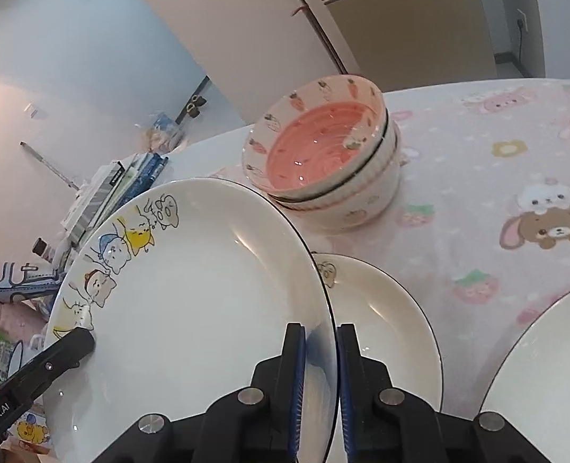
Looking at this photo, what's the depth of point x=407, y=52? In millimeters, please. The camera sees point x=407, y=52 at a depth of 977 mm.
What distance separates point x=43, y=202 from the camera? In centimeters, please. The depth of point x=43, y=202 is 186.1 cm.
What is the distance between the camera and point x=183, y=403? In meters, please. Seen from the camera, point x=183, y=403 lies at a depth of 0.149 m.
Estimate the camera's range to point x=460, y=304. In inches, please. The depth of point x=460, y=304 is 7.6 in.
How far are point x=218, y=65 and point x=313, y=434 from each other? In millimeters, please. The Euclidean distance from point x=218, y=65 to point x=313, y=434 measures 1937 mm.
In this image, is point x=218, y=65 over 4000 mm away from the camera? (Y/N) N
